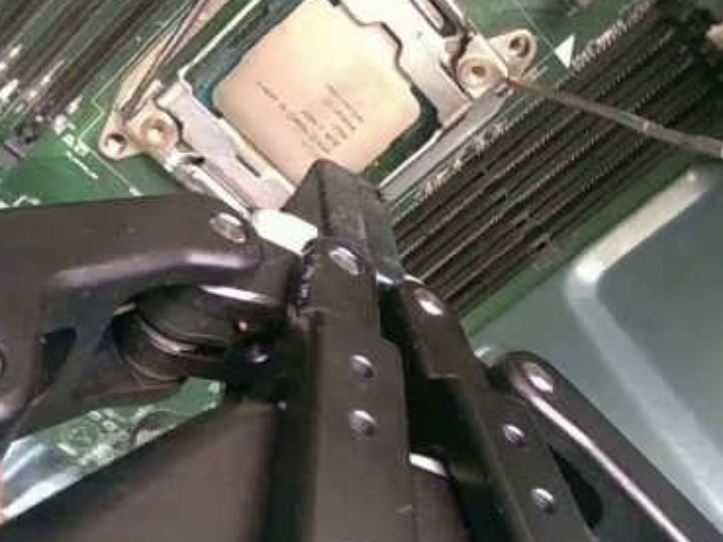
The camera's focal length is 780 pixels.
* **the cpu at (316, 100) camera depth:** 0.201 metres
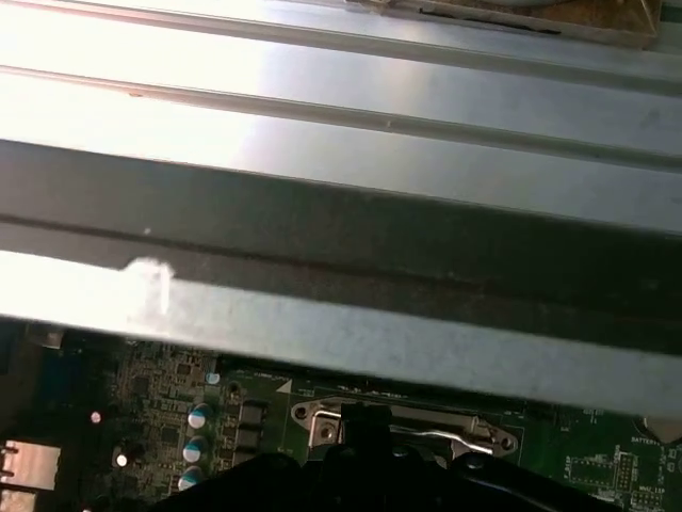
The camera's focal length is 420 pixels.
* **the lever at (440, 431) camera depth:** 0.191 metres
